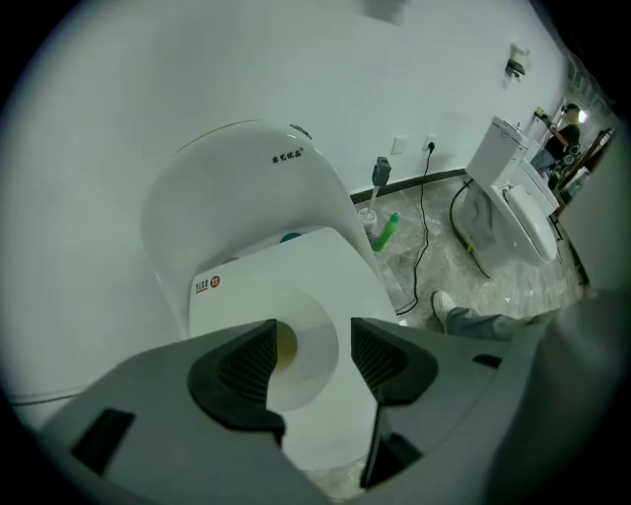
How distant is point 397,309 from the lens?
0.65m

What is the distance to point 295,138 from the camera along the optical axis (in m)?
0.18

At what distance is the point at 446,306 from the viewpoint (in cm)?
57.3

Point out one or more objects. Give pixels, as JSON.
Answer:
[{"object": "white toilet paper roll", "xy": [308, 347]}]

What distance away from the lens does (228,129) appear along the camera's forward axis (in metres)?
0.14

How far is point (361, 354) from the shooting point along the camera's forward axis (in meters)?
0.08

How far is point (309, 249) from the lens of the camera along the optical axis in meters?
0.25
